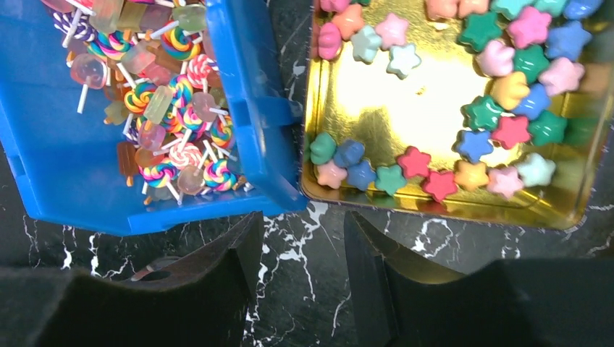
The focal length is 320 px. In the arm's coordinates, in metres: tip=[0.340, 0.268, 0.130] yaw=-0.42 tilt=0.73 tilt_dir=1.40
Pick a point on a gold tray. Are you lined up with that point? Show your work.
Gold tray: pixel (369, 108)
Where the gripper would land, going straight down: (330, 181)
Gap right in the image: about 0.028 m
Gap up in the image: about 0.055 m
Image right, in the arm's axes = (cos(yaw), sin(yaw)) = (cos(-0.42), sin(-0.42)) = (0.913, -0.408)
Image up, in the arm's axes = (-sin(yaw), cos(yaw)) = (0.408, 0.913)
Move = gap right * image right + gap up * image up = 0.028 * (0.913, -0.408) + 0.055 * (0.408, 0.913) = (0.048, 0.039) m
New position = tip + move = (0.340, 0.268) + (0.048, 0.039) = (0.388, 0.307) m
Distance to move = sqrt(0.048^2 + 0.039^2) = 0.062 m
Lined up (within 0.02 m)? 0.062 >= 0.02, so no
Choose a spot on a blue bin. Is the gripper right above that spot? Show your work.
Blue bin: pixel (58, 141)
Where the gripper would land, going straight down: (330, 181)
Gap right in the image: about -0.163 m
Gap up in the image: about 0.034 m
Image right, in the arm's axes = (cos(yaw), sin(yaw)) = (cos(-0.42), sin(-0.42)) = (0.913, -0.408)
Image up, in the arm's axes = (-sin(yaw), cos(yaw)) = (0.408, 0.913)
Move = gap right * image right + gap up * image up = -0.163 * (0.913, -0.408) + 0.034 * (0.408, 0.913) = (-0.135, 0.098) m
New position = tip + move = (0.340, 0.268) + (-0.135, 0.098) = (0.205, 0.366) m
Distance to move = sqrt((-0.135)^2 + 0.098^2) = 0.167 m
Lined up (within 0.02 m)? 0.167 >= 0.02, so no
